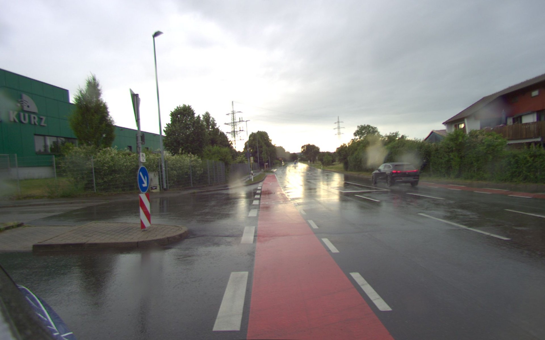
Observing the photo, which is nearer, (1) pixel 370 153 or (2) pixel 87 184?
(2) pixel 87 184

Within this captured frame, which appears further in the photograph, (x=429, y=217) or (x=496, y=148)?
(x=496, y=148)

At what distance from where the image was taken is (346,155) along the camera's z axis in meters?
47.4

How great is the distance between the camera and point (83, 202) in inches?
542

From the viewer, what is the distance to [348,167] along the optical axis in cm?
4692

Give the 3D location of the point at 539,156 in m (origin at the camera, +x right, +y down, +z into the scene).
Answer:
(15.16, -0.67, 15.81)

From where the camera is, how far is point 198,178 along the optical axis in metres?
24.1

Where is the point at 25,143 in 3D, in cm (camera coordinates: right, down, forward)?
(-1836, -186, 2144)

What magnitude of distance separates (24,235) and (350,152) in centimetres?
4263

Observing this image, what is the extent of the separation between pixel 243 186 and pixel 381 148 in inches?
810

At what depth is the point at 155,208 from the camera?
18151 mm

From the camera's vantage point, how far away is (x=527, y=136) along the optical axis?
2367 centimetres

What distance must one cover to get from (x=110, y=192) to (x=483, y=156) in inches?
944

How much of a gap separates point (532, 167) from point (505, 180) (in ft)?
5.15

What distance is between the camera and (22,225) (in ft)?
25.4

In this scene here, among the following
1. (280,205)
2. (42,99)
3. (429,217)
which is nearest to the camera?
(429,217)

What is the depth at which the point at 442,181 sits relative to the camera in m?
20.7

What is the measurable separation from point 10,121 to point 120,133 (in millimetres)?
19592

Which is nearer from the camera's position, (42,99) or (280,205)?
(280,205)

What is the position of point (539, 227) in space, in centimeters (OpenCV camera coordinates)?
(1476, 309, 1539)

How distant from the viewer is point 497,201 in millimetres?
17686

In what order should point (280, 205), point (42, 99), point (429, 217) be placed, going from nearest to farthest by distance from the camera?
point (429, 217) < point (280, 205) < point (42, 99)

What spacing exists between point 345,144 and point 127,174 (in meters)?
38.8
